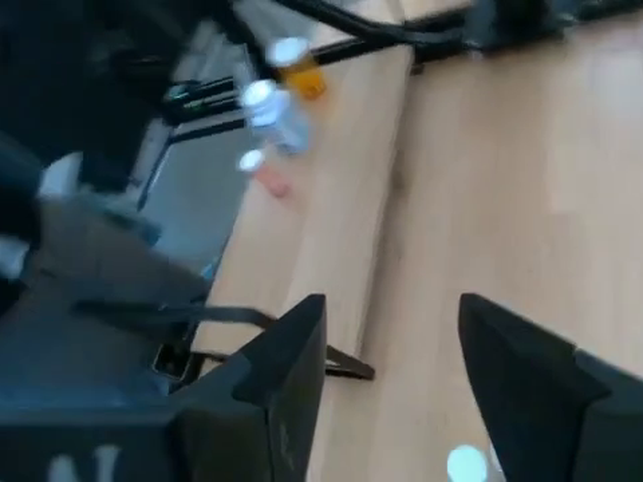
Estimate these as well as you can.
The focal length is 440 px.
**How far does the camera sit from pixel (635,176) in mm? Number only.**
361

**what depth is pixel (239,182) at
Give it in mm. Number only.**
2126

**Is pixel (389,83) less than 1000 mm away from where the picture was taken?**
yes

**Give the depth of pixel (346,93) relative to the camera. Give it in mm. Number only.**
556

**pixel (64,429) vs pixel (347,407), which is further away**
pixel (347,407)

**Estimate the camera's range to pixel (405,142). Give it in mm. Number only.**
524

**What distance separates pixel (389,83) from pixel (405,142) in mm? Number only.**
75

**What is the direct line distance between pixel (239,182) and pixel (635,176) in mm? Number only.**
1902

